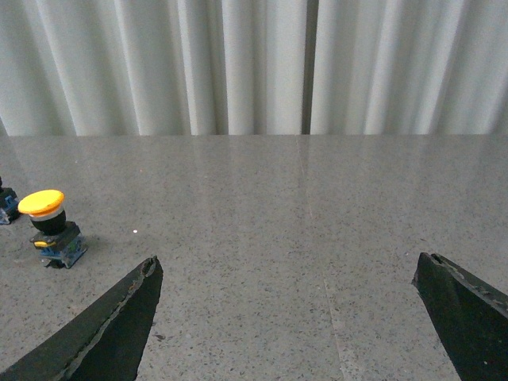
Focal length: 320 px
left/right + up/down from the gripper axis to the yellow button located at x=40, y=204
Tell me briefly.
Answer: Move 21.2cm to the left and 8.8cm down.
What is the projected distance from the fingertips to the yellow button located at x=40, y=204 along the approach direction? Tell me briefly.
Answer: Approx. 17.7cm.
